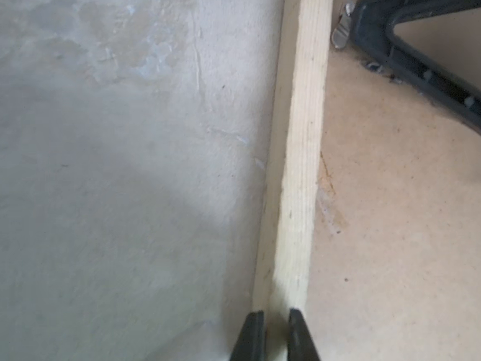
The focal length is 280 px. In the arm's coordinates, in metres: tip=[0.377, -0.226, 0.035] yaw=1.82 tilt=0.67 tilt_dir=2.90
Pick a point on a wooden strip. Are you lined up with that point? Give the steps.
Wooden strip: at (288, 145)
Where the gripper would land if it went straight down: (271, 326)
Error right in the image ≈ 0.008 m
Error up in the image ≈ 0.059 m
Image right, in the arm's axes = (cos(yaw), sin(yaw)) = (cos(1.82), sin(1.82)) = (-0.247, 0.969)
Image up, in the arm's axes = (-sin(yaw), cos(yaw)) = (-0.969, -0.247)
Move = error right × image right + error up × image up = 0.008 × (-0.247, 0.969) + 0.059 × (-0.969, -0.247) = (-0.059, -0.007) m
Target = tip + move = (0.377, -0.226) + (-0.059, -0.007) = (0.318, -0.233) m
Distance to move = √((-0.059)² + (-0.007)²) = 0.059 m
Lined up (within 0.02 m)? 0.059 ≥ 0.02, so no
